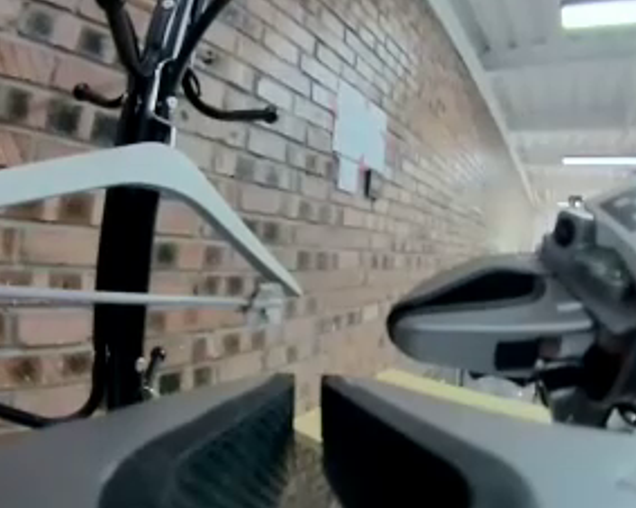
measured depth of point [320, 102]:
81.6cm
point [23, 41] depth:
31.1cm
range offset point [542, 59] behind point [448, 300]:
192.4cm
